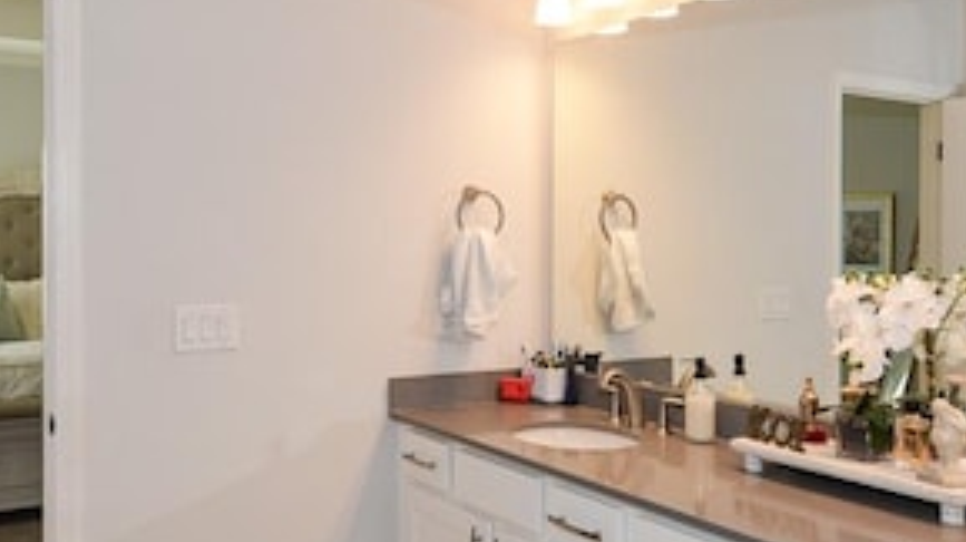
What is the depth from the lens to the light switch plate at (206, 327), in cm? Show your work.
Edge pixels: (173, 327), (240, 327)
Actual size parallel to the image plane ≈ 18.4 cm
Apparent size = 240 - 173 = 67 px
Focal length ≈ 970 px
Depth = focal length · actual size / apparent size = 970 · 18.4 / 67 = 266.4 cm
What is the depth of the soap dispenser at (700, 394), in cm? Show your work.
Edge pixels: (700, 356), (700, 442)
Actual size parallel to the image plane ≈ 22.3 cm
Apparent size = 442 - 356 = 86 px
Depth = focal length · actual size / apparent size = 970 · 22.3 / 86 = 251.5 cm
